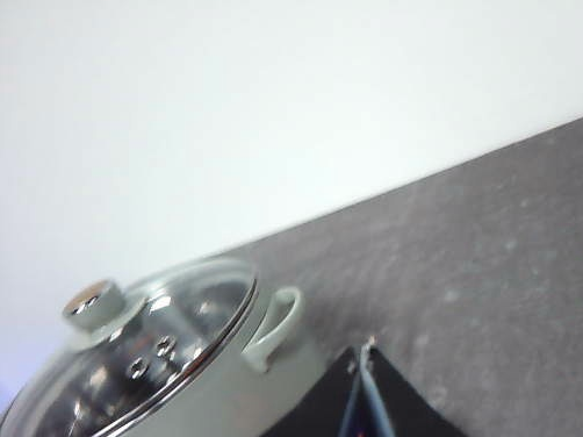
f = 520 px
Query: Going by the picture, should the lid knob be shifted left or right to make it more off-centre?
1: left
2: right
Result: 1: left
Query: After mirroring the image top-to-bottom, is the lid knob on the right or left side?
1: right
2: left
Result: 2: left
